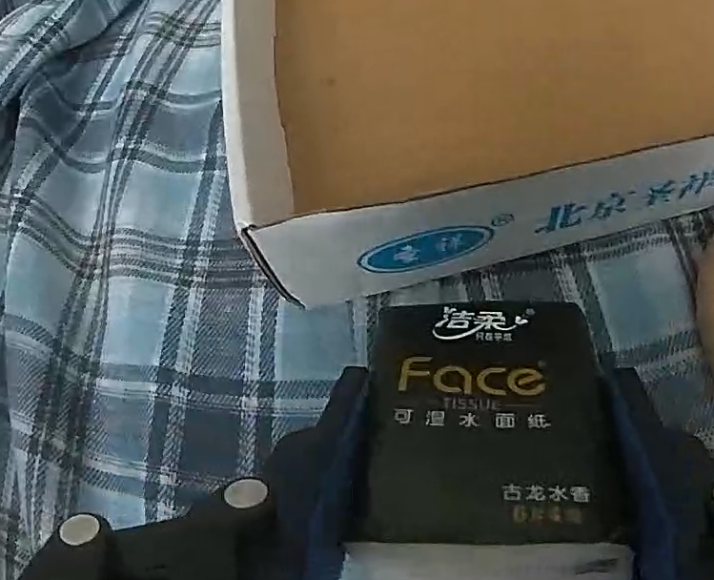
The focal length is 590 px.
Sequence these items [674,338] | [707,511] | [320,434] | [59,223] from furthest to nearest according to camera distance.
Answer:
[59,223] → [674,338] → [320,434] → [707,511]

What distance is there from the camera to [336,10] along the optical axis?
207mm

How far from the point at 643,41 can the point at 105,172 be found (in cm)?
20.0

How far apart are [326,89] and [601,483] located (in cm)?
15.1

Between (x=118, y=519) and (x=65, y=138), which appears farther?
(x=65, y=138)

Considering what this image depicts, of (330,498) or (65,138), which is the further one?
(65,138)

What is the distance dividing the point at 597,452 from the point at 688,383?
55mm

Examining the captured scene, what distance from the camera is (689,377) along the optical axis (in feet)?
0.426

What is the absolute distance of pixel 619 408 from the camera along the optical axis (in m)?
0.098

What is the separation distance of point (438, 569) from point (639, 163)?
0.093 meters

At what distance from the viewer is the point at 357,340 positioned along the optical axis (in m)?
0.150

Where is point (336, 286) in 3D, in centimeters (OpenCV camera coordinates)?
(-0.5, -0.1, 14.5)

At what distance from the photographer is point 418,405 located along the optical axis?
0.108 m

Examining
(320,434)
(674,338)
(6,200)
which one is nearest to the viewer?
(320,434)

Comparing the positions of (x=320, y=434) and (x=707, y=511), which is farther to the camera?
(x=320, y=434)

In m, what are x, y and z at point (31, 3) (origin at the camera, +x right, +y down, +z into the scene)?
(-0.175, -0.134, 0.239)

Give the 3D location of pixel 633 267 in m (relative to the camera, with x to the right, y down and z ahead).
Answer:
(0.074, -0.005, 0.146)

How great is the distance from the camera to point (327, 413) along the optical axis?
107 millimetres

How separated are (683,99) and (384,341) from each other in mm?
131

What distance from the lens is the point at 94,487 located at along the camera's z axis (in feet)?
0.481

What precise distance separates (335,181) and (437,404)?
0.087 m

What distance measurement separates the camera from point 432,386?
11.1cm

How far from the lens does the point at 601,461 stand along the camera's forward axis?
0.300 ft
